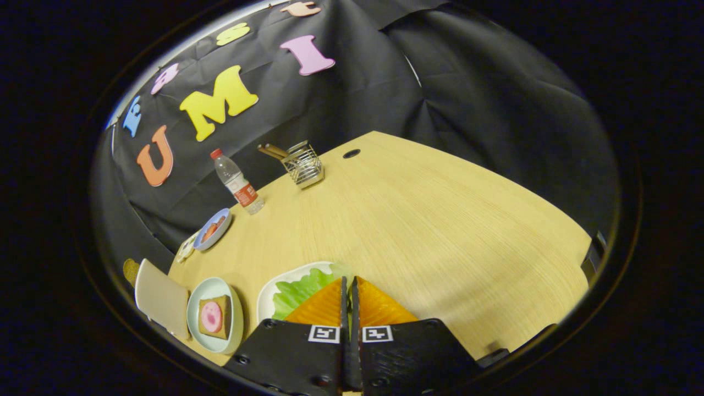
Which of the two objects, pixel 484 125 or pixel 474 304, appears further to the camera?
pixel 484 125

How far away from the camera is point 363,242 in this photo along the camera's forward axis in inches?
9.00

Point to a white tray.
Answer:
[269, 299]

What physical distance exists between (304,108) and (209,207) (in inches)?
28.34

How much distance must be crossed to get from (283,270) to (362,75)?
896mm

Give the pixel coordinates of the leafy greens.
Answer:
[299,291]

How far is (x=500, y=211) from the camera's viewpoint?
171mm

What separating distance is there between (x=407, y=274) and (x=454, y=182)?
182mm

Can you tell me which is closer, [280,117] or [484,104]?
[484,104]

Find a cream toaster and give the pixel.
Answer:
(162, 302)

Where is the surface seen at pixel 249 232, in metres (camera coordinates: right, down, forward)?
(-0.265, 0.090, 0.374)

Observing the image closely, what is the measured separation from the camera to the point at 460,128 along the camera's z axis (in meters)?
0.613

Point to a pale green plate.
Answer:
(234, 324)

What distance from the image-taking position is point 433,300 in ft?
0.421

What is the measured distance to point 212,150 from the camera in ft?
1.849

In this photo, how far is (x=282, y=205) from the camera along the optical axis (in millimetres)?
424

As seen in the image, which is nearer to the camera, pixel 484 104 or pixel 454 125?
pixel 484 104

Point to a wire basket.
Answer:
(303,165)

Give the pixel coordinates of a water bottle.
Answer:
(237, 183)

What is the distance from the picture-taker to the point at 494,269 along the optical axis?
0.122m

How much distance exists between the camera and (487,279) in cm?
11.9

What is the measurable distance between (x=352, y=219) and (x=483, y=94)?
2.150 feet

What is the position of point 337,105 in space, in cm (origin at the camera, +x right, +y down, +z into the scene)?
(-8.9, -49.2, 68.5)
